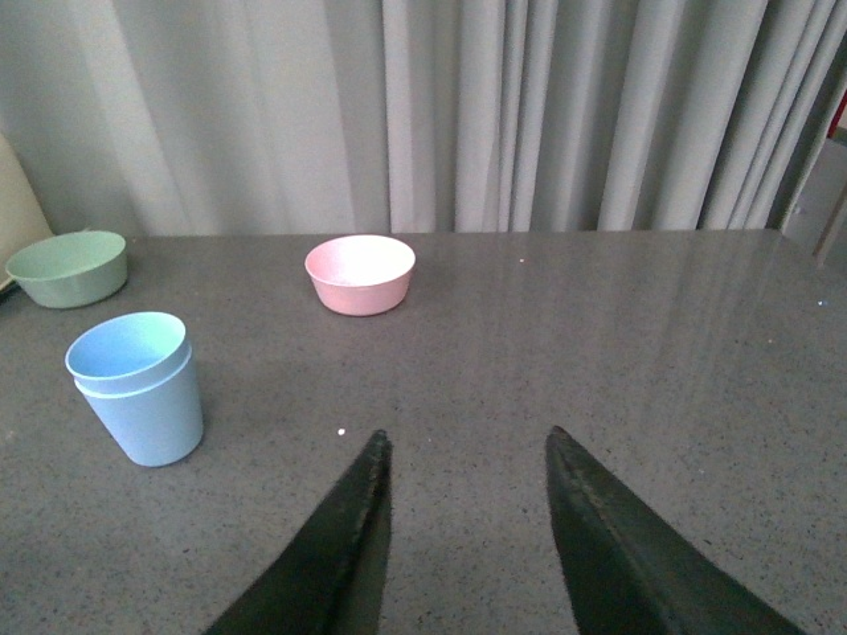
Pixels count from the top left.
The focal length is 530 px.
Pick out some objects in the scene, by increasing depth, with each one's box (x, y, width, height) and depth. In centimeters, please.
- light blue cup: [65, 312, 137, 155], 33.7 cm
- pink bowl: [304, 235, 112, 81], 62.8 cm
- green bowl: [5, 232, 122, 76], 63.8 cm
- gray curtain: [0, 0, 847, 235], 64.4 cm

